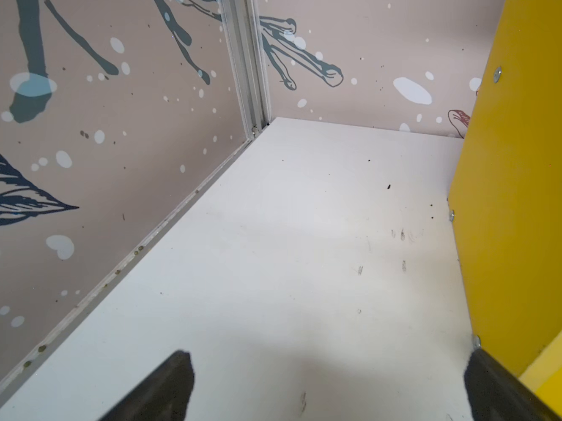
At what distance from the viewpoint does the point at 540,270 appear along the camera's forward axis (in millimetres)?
118

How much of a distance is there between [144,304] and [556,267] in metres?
0.279

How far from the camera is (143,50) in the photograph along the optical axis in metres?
0.344

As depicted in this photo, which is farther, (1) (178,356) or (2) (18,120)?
(2) (18,120)

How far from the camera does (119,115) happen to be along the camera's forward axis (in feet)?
1.097

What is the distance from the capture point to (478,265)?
7.44 inches

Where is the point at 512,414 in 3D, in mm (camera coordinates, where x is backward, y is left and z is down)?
(-65, -58, 48)

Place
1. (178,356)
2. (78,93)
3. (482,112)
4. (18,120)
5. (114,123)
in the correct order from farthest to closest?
(114,123) → (78,93) → (18,120) → (482,112) → (178,356)

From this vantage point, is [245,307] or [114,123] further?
[114,123]

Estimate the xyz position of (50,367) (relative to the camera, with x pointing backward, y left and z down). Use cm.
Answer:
(-23.4, 15.8, 10.3)

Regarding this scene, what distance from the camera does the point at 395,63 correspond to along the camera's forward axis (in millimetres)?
410

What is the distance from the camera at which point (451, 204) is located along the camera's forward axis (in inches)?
10.92

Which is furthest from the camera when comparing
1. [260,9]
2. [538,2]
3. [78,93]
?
[260,9]

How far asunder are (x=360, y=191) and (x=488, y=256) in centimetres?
16.8

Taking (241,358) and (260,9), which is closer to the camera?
(241,358)

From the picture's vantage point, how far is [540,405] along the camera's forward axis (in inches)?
2.43

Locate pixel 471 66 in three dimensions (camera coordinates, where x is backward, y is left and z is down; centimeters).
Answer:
(-36.8, -27.5, -19.5)

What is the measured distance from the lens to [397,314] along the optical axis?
0.700 ft

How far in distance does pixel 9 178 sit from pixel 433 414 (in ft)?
1.160

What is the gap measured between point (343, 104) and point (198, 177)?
26.2 cm

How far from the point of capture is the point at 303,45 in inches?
17.94

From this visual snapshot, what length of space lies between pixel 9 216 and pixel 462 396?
0.363 metres
